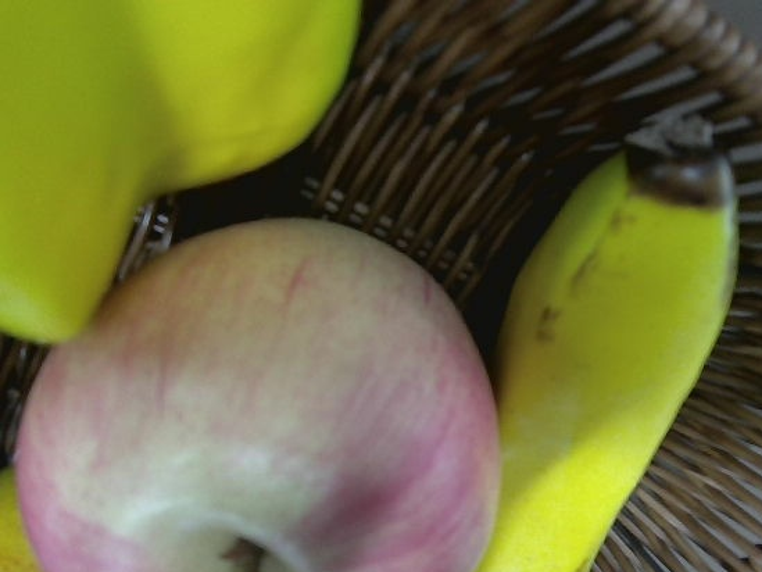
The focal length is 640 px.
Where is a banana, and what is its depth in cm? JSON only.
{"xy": [621, 292], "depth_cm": 10.7}
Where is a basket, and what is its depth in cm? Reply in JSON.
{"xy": [476, 110], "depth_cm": 13.0}
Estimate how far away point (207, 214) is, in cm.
14.4
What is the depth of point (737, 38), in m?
0.10
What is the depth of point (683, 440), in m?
0.17
